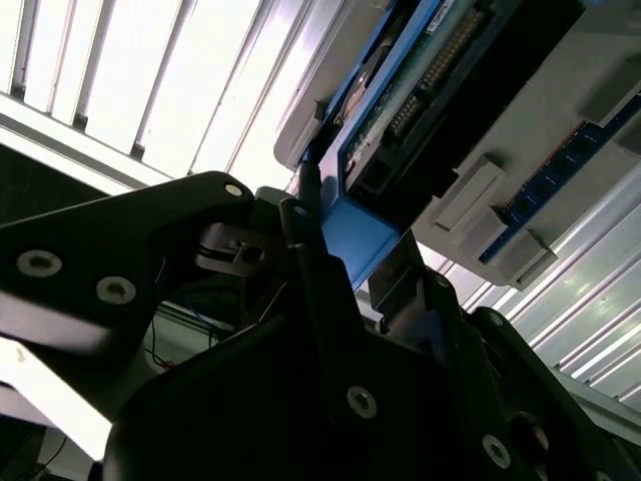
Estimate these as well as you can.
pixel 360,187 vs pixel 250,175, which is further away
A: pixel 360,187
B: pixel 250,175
B
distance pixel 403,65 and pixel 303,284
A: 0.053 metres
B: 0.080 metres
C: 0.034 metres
B
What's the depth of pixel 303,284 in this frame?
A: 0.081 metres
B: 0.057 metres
A
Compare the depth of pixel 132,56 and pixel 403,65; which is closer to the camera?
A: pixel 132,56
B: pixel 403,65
B
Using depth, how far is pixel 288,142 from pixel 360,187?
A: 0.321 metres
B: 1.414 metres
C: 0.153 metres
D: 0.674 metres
C
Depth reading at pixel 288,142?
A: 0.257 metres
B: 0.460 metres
A
